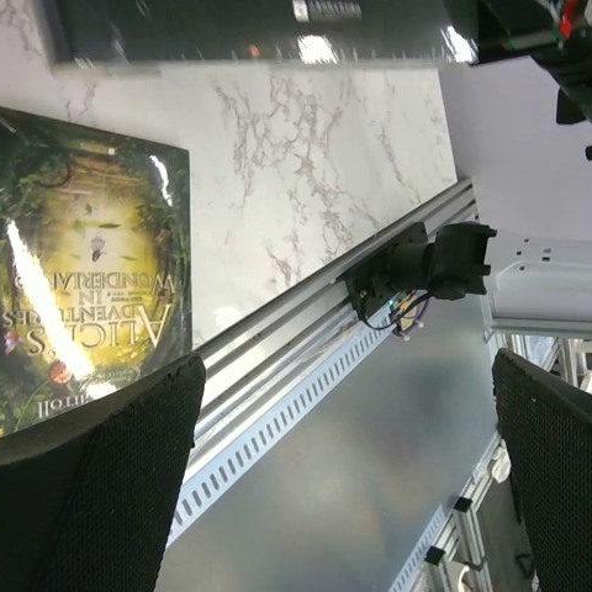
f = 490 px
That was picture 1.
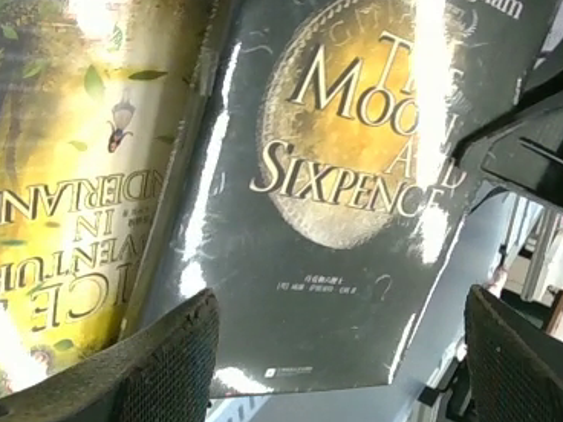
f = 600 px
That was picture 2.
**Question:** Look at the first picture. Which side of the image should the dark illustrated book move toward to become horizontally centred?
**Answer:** Right

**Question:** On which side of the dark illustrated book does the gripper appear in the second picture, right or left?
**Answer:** Left

